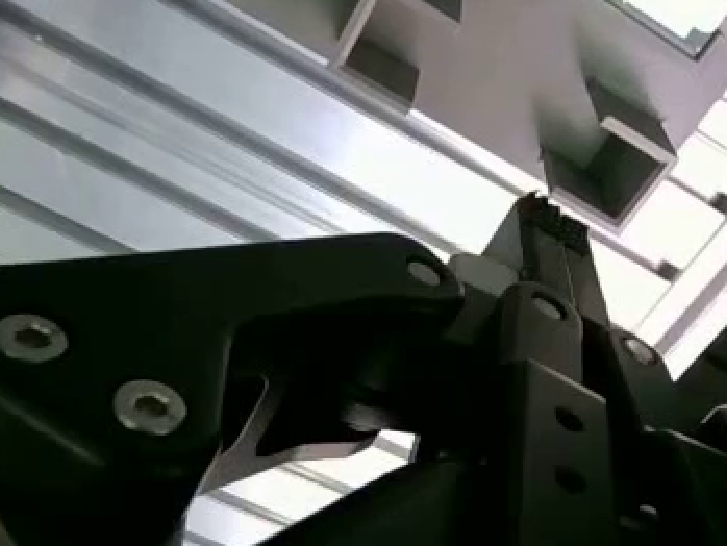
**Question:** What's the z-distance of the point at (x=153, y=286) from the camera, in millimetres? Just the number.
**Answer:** 97

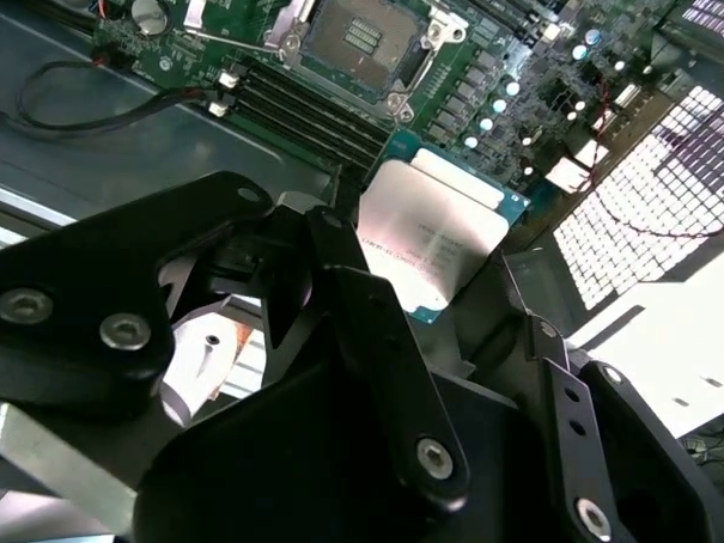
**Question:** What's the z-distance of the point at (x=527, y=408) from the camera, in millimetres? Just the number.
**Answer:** 95

